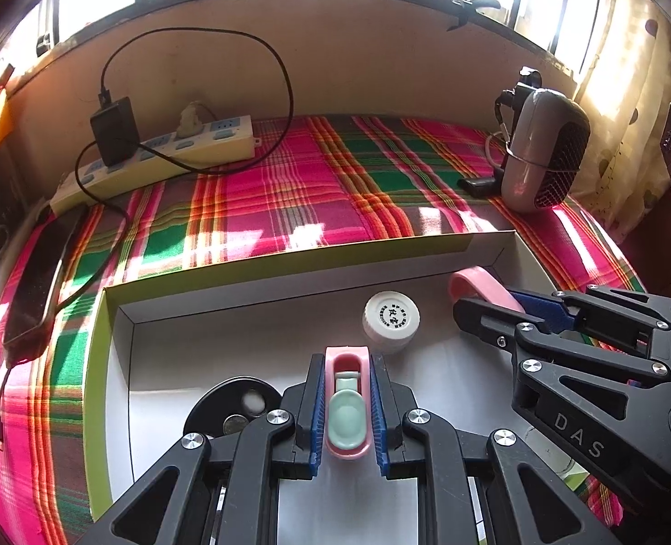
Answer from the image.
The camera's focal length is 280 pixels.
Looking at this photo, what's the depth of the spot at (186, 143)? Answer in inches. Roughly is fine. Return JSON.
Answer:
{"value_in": 9}
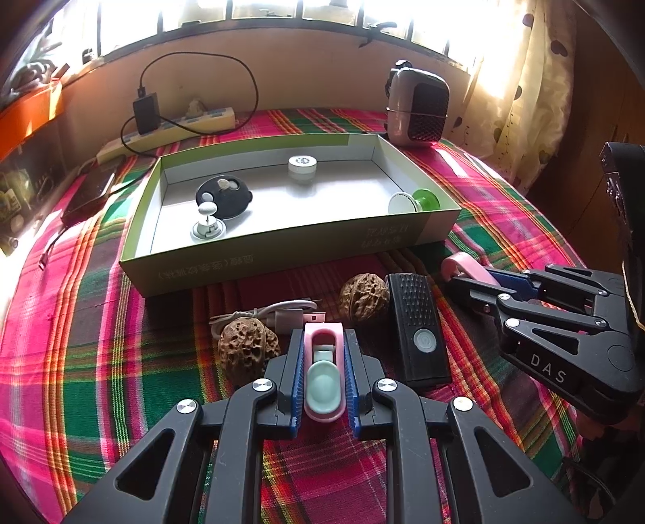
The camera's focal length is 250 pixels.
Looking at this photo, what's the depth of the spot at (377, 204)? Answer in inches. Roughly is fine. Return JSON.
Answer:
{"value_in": 9}
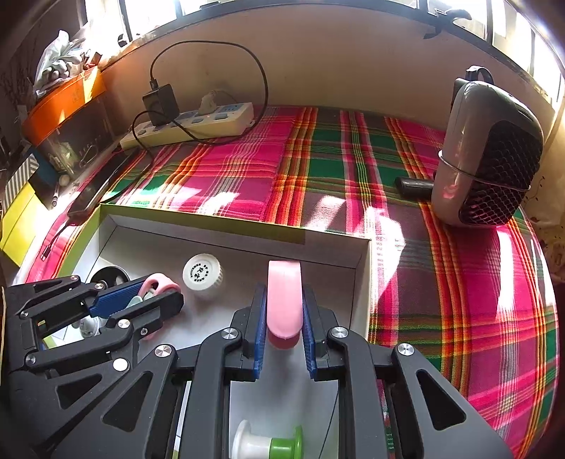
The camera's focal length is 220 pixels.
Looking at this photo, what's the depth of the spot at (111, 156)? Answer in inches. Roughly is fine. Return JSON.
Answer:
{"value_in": 13}
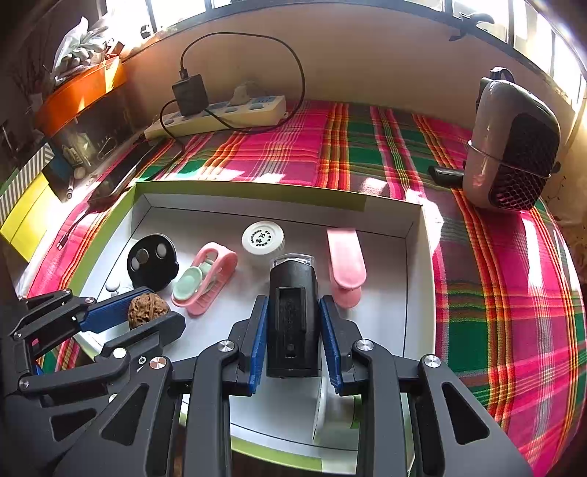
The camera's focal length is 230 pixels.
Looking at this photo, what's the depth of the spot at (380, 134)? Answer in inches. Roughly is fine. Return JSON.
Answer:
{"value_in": 10}
